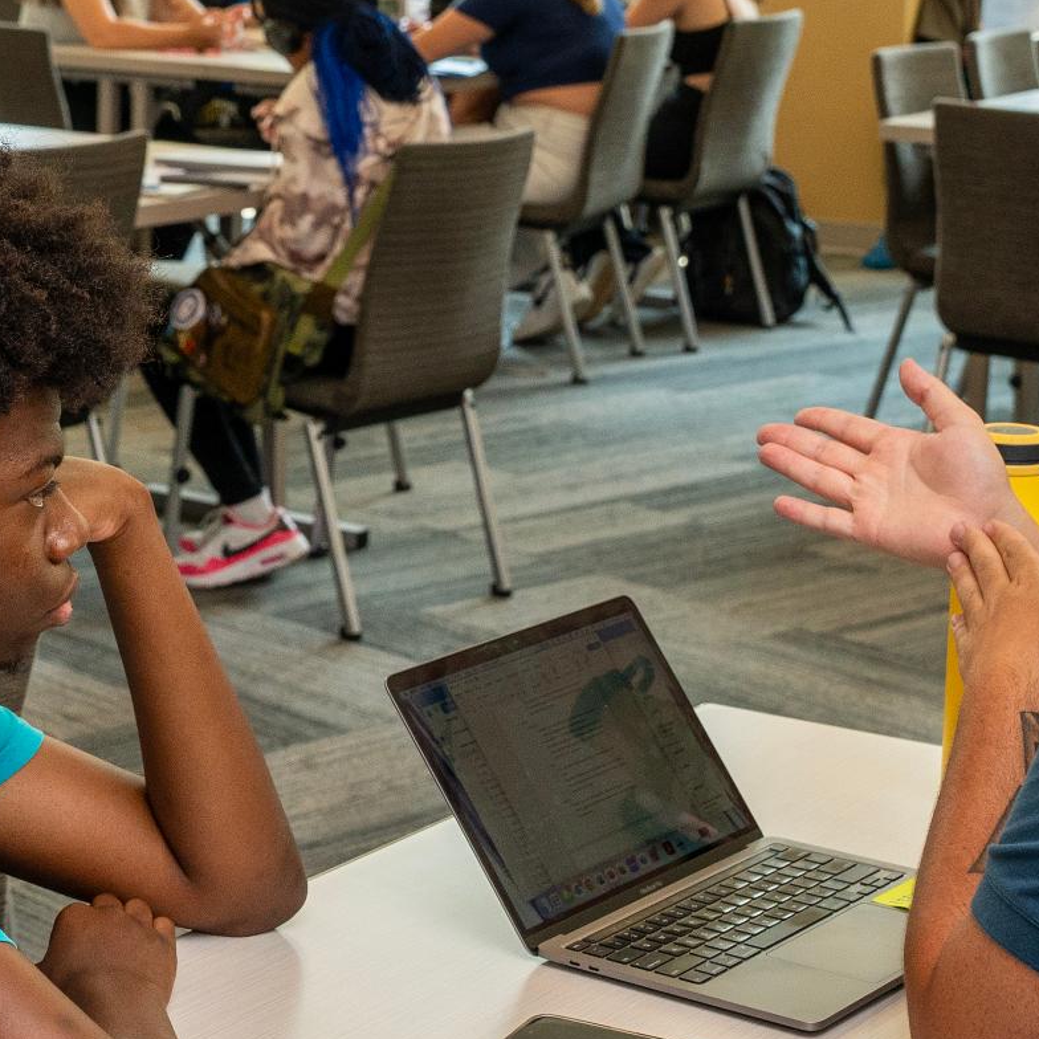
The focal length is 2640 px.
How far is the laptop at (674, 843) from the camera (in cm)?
179.7
